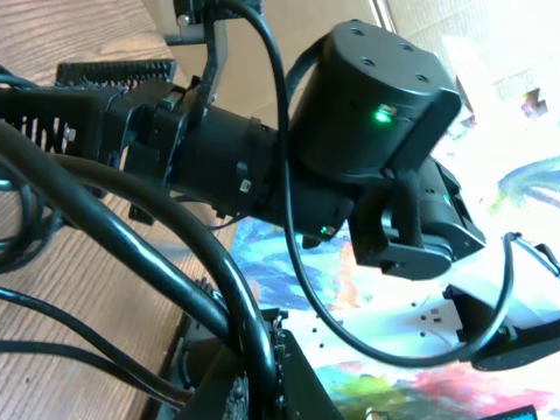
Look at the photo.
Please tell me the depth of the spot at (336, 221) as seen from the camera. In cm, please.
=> 22.1 centimeters
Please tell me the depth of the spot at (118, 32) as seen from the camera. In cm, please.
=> 64.4 centimeters
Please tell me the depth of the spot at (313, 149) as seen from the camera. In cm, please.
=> 19.3 centimeters
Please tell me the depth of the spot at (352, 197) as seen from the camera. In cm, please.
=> 22.2 centimeters
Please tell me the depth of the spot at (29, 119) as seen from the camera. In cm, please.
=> 16.4 centimeters
